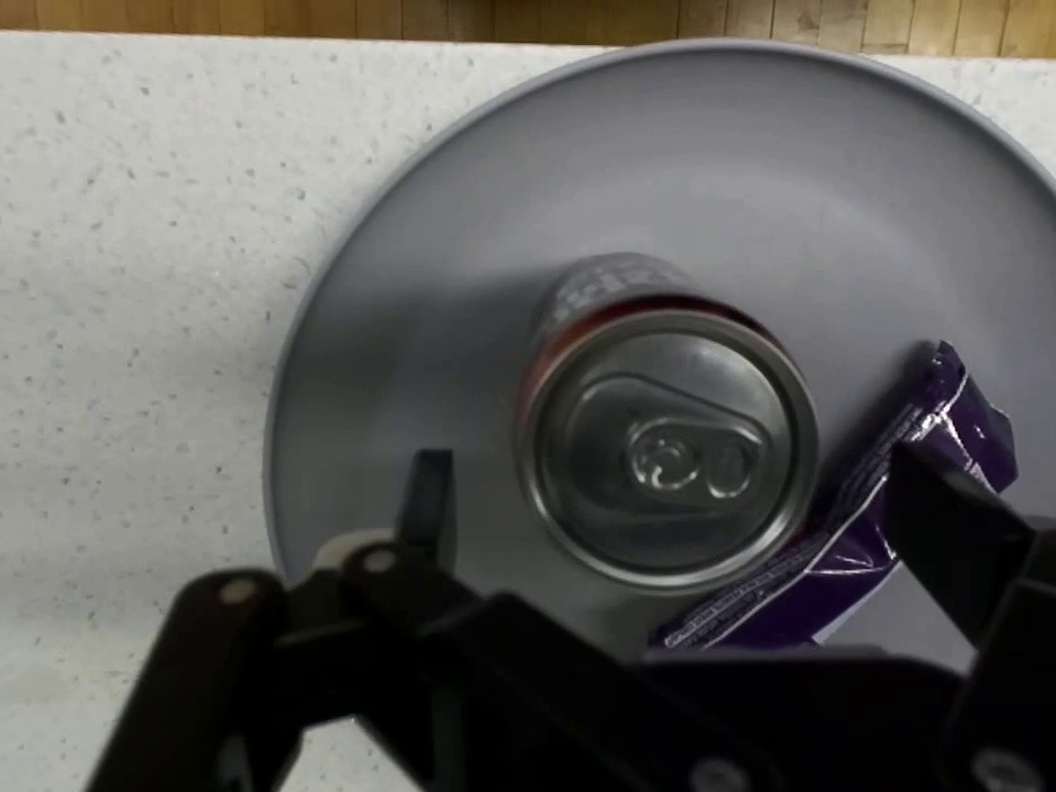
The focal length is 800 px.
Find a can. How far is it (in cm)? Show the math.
Location: (667, 443)
Opposite edges: (518, 393), (818, 462)
Apparent size = sqrt((818 - 518)^2 + (462 - 393)^2) = 308 px
Physical size ≈ 5.6 cm
Depth = focal length * physical size / apparent size = 800 * 5.6 / 308 = 14.5 cm
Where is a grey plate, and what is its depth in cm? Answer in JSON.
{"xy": [759, 161], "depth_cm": 23.0}
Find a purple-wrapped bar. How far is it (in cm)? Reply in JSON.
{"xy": [789, 603], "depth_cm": 23.2}
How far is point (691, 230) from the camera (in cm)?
23.7
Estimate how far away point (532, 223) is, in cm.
23.5
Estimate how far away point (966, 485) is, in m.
0.136
